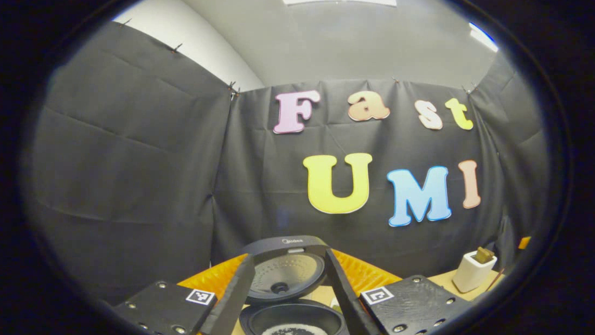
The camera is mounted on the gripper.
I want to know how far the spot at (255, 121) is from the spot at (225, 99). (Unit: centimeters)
39.3 centimetres
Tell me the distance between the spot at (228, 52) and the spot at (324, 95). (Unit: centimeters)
171.2 centimetres
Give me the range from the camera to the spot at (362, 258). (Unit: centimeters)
68.7 centimetres
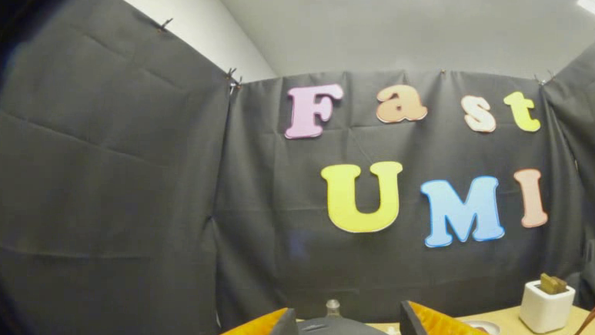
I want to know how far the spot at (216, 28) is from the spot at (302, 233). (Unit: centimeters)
213.0 centimetres
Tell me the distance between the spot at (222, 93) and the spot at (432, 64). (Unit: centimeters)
246.6 centimetres
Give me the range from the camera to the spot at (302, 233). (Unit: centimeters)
102.3 centimetres
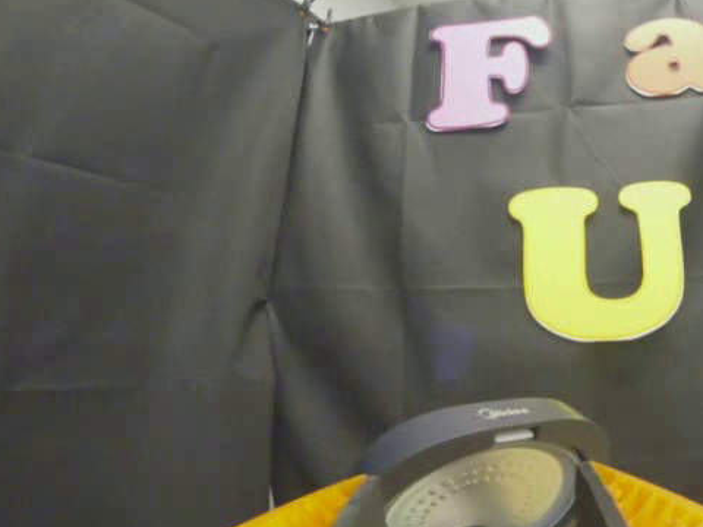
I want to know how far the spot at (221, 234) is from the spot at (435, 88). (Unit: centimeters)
61.7 centimetres
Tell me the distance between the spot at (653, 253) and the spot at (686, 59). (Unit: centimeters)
53.0 centimetres
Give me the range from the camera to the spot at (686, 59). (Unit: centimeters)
73.3 centimetres
